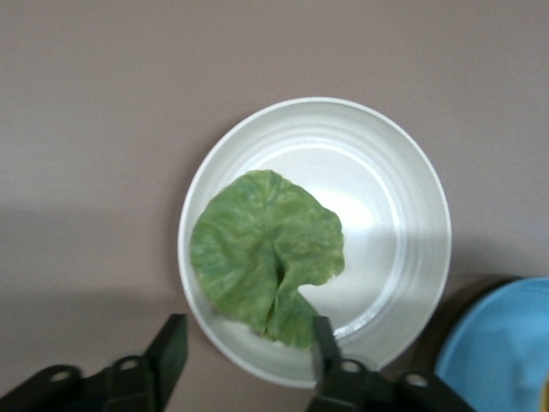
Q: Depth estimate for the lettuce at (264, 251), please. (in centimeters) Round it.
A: That's 24 cm.
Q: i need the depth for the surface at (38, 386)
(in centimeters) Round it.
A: Around 10 cm.
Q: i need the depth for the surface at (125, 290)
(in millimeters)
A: It's about 233 mm away.
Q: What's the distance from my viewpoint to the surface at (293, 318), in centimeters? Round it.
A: 24 cm from the camera.
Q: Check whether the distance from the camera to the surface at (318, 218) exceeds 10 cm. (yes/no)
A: yes
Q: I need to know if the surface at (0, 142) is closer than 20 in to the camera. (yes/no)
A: yes
